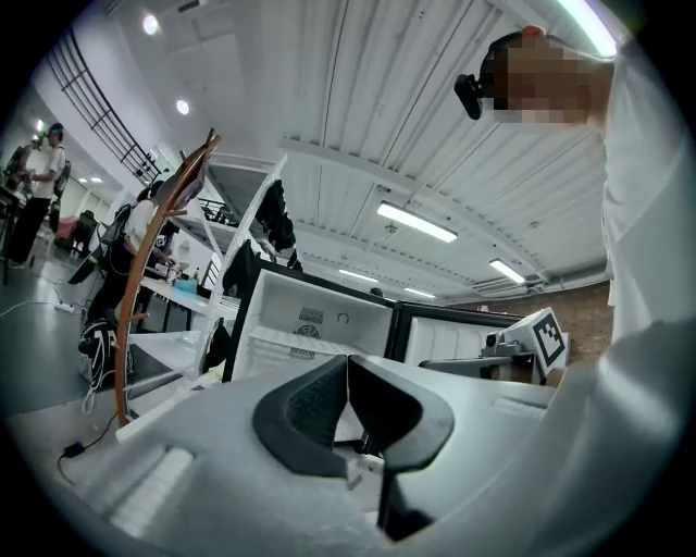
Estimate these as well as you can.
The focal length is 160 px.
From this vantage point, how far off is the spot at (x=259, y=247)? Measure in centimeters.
95.8
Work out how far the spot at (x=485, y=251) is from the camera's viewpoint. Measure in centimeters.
257.7
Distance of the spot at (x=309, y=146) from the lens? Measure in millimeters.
1602
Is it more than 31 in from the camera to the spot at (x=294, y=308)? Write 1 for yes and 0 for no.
0
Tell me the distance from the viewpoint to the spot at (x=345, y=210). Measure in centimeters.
277.0
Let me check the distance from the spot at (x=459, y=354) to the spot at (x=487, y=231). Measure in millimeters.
2600
